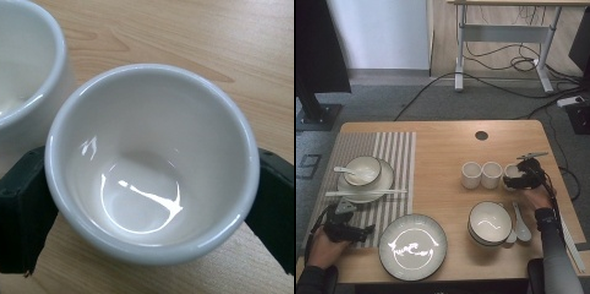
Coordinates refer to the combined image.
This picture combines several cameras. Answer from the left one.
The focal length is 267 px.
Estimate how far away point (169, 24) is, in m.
0.190
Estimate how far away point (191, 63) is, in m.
0.177
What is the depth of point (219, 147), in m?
0.079
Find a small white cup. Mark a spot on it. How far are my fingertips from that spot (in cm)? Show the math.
Where the fingertips would meet: at (144, 162), depth ≈ 11.2 cm
Small white cup: at (152, 166), depth ≈ 10.4 cm
Forward = object depth - fingertip depth = 10.4 - 11.2 = -0.8 cm
Right of the fingertips ≈ 0.3 cm
Down from the fingertips ≈ 0.1 cm
Distance = √(forward² + right² + down²) = √((-0.8)² + 0.3² + 0.1²) = 0.9 cm
